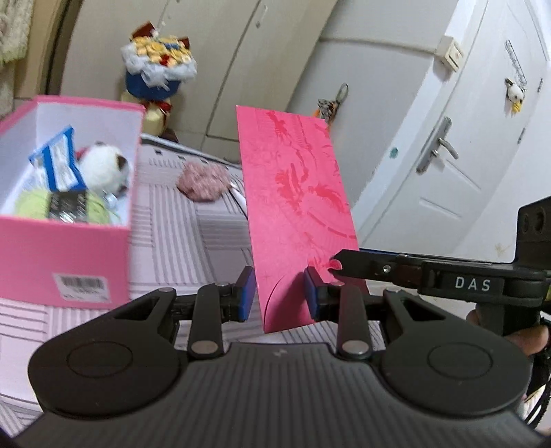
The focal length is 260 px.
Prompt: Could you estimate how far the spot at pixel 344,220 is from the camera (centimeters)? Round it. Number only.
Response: 20

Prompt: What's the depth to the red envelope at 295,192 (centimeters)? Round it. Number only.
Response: 19

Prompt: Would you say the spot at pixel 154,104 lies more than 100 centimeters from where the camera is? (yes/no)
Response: no

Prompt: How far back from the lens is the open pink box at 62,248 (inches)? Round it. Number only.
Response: 5

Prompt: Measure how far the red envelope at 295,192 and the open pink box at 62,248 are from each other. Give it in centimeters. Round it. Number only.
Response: 18

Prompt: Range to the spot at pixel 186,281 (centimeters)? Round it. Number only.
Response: 28

